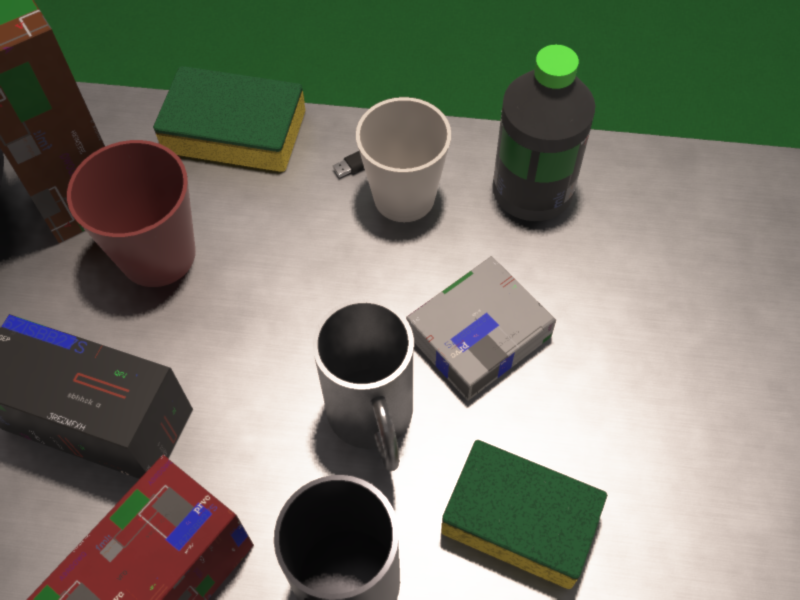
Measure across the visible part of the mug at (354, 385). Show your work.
True size ~ 6.3 cm
Edge pixels: (320, 385), (413, 385)
Apparent size = 413 - 320 = 93 px
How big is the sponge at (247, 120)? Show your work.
True size ~ 11.8 cm
Edge pixels: (162, 107), (298, 129)
Apparent size = sqrt((298 - 162)**2 + (129 - 107)**2) = 138 px
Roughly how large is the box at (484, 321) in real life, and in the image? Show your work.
True size ~ 9.2 cm
Edge pixels: (432, 362), (526, 290)
Apparent size = sqrt((526 - 432)**2 + (362 - 290)**2) = 118 px
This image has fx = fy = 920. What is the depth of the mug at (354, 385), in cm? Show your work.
Depth = focal length * true size / apparent size = 920 * 6.3 / 93 = 62.3 cm
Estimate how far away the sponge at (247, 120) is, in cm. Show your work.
Depth = focal length * true size / apparent size = 920 * 11.8 / 138 = 78.7 cm
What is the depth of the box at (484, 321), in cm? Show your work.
Depth = focal length * true size / apparent size = 920 * 9.2 / 118 = 71.7 cm
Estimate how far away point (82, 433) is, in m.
0.608
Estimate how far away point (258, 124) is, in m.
0.785
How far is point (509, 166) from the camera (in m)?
0.729
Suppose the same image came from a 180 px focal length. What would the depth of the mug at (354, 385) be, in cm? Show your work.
Depth = focal length * true size / apparent size = 180 * 6.3 / 93 = 12.2 cm
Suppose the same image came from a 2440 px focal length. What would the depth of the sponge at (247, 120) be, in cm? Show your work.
Depth = focal length * true size / apparent size = 2440 * 11.8 / 138 = 208.6 cm
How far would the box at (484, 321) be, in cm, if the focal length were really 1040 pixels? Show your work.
Depth = focal length * true size / apparent size = 1040 * 9.2 / 118 = 81.1 cm
